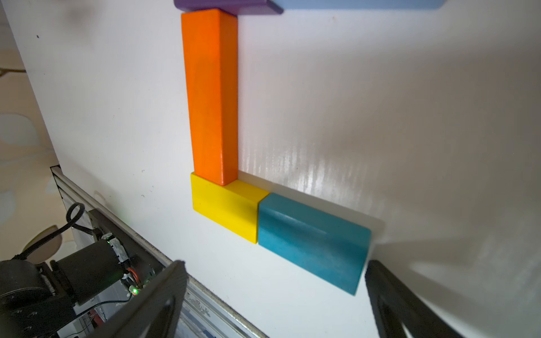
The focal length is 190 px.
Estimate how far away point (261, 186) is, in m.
0.12
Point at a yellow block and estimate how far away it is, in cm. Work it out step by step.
Pixel: (225, 210)
Edge pixels: (218, 223), (235, 180)
Apparent size = sqrt((235 - 218)^2 + (223 - 180)^2) = 46 px
Actual size ≈ 3.2 cm
Depth = focal length * actual size / apparent size = 190 * 3.2 / 46 = 13.2 cm
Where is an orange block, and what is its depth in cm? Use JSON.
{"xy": [210, 96], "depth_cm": 10.7}
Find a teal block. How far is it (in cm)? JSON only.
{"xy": [313, 242], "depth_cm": 10.0}
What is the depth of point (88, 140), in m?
0.24
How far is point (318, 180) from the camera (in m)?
0.10
